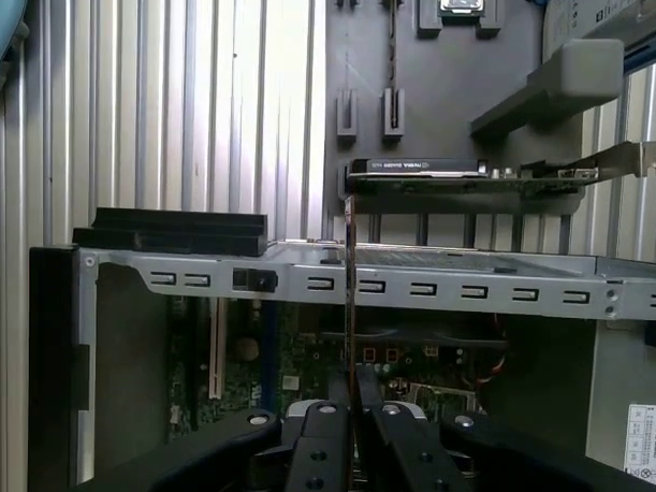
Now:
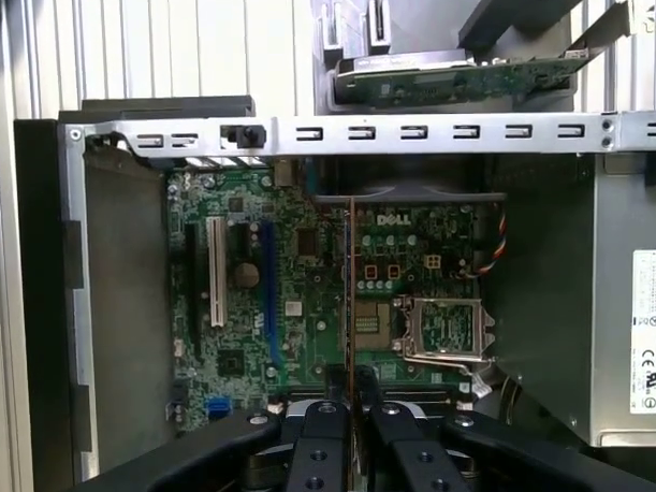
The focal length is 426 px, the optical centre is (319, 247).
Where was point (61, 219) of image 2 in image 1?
[72, 343]
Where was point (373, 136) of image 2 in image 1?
[382, 290]
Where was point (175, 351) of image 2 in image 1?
[171, 418]
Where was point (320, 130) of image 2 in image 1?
[331, 280]
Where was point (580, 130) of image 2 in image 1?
[585, 297]
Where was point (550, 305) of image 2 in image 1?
[543, 429]
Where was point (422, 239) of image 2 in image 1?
hidden
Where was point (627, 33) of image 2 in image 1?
[636, 174]
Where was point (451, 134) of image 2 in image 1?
[459, 293]
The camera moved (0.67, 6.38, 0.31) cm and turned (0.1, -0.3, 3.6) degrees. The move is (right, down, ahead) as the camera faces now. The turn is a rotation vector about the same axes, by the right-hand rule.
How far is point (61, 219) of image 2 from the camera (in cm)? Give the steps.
Same point in image 1: (72, 343)
Lens distortion: small
With the camera's turn undone = (72, 343) rotated by (-0.1, 0.3, -3.6) degrees = (81, 359)
Parallax in y = 359 - 219 = 140 px
Pixels from centre = 359 - 247 = 112 px
Depth = (focal length * move down - pixels from centre * move ahead) / parallax = (426 * 6.38 - 112 * 0.31) / 140 = (2717.88 - 34.72) / 140 = 2683.16 / 140 = 19.2 cm
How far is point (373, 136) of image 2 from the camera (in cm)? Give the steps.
Same point in image 1: (382, 290)
Lens distortion: small
With the camera's turn undone = (382, 290) rotated by (-0.1, 0.3, -3.6) degrees = (387, 287)
Parallax in y = 287 - 136 = 151 px
Pixels from centre = 287 - 247 = 40 px
Depth = (focal length * move down - pixels from centre * move ahead) / parallax = (426 * 6.38 - 40 * 0.31) / 151 = (2717.88 - 12.4) / 151 = 2705.48 / 151 = 17.9 cm
